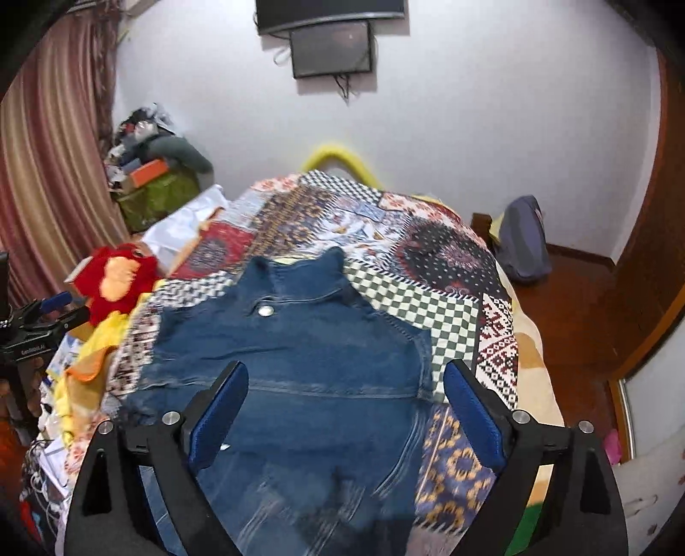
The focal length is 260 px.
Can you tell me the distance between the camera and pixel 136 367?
387 millimetres

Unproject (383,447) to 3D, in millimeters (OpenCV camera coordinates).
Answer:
(44, 182, 259)

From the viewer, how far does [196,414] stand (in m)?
0.068

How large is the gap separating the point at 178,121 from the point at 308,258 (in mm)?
1708

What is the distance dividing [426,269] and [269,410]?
0.365 metres

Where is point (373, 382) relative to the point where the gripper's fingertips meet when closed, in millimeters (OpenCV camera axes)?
(35, 80, 181)

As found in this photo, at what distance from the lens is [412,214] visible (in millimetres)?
644

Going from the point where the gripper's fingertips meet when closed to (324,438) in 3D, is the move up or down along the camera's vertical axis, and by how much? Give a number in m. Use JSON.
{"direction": "down", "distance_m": 0.138}

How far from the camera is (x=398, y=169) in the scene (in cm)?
132.6

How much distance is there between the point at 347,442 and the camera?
267 millimetres

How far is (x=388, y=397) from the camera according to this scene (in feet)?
0.986

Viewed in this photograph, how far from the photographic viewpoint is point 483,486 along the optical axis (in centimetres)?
20.4

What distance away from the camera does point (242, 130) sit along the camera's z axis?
4.262 ft

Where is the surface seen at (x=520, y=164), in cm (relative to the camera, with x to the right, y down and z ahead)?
(96.8, -68.3, 109.7)

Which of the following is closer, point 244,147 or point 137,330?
point 137,330

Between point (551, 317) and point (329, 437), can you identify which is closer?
point (329, 437)

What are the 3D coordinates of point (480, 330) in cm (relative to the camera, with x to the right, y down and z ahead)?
(21.6, 6.6, 37.5)

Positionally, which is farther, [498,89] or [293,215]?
[498,89]

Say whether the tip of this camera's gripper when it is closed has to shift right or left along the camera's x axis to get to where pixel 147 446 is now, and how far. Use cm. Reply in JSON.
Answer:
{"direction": "left", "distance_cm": 5.8}

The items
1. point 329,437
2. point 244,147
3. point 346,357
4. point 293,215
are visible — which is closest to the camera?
point 329,437

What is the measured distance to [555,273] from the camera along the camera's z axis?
4.143 feet

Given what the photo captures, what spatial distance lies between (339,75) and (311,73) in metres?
0.142

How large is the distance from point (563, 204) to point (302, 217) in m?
1.582

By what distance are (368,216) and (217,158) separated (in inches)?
54.91

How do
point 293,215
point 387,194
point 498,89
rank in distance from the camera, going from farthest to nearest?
1. point 498,89
2. point 387,194
3. point 293,215

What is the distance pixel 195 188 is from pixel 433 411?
1.922m

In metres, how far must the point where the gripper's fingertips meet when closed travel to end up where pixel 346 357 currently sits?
0.204
